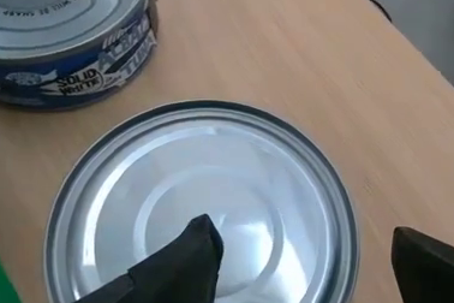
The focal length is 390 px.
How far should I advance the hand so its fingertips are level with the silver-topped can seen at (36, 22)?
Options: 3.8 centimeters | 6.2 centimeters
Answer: 3.8 centimeters
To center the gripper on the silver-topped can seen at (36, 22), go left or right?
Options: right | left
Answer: left
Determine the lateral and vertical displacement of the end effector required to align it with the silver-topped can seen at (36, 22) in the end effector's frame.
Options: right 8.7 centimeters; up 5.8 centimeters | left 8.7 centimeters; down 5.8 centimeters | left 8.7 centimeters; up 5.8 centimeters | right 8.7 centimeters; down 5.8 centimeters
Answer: left 8.7 centimeters; up 5.8 centimeters
